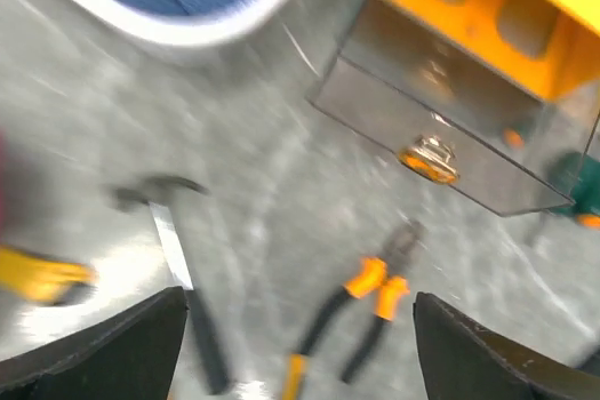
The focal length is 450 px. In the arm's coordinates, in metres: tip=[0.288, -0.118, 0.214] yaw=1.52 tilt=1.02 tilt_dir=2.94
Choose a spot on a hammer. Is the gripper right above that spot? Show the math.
Hammer: pixel (152, 192)
Spot straight below the gripper: (248, 301)
Offset right in the picture ~ -0.073 m
Offset up in the picture ~ 0.077 m
Picture right, in the arm's axes = (cos(yaw), sin(yaw)) = (cos(1.52), sin(1.52)) = (0.051, 0.999)
Picture up, in the arm's axes = (-sin(yaw), cos(yaw)) = (-0.999, 0.051)
Move = offset right * picture right + offset up * picture up = -0.073 * (0.051, 0.999) + 0.077 * (-0.999, 0.051) = (-0.081, -0.069) m
Target = tip + move = (0.288, -0.118) + (-0.081, -0.069) = (0.207, -0.187) m
Length of the move = sqrt((-0.081)**2 + (-0.069)**2) = 0.106 m
Lined up (within 0.02 m)? 0.106 >= 0.02, so no
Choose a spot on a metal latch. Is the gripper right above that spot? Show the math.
Metal latch: pixel (429, 158)
Spot straight below the gripper: (248, 301)
Offset right in the picture ~ 0.093 m
Offset up in the picture ~ 0.085 m
Picture right, in the arm's axes = (cos(yaw), sin(yaw)) = (cos(1.52), sin(1.52)) = (0.051, 0.999)
Picture up, in the arm's axes = (-sin(yaw), cos(yaw)) = (-0.999, 0.051)
Move = offset right * picture right + offset up * picture up = 0.093 * (0.051, 0.999) + 0.085 * (-0.999, 0.051) = (-0.080, 0.097) m
Target = tip + move = (0.288, -0.118) + (-0.080, 0.097) = (0.208, -0.021) m
Length of the move = sqrt((-0.080)**2 + 0.097**2) = 0.126 m
Lined up (within 0.02 m)? 0.126 >= 0.02, so no
